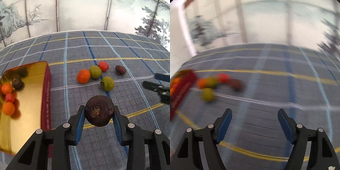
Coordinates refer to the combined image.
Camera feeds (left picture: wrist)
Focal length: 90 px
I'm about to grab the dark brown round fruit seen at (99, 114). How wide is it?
About 1.3 in, judging by the image.

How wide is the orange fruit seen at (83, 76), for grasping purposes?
Maybe 1.3 in.

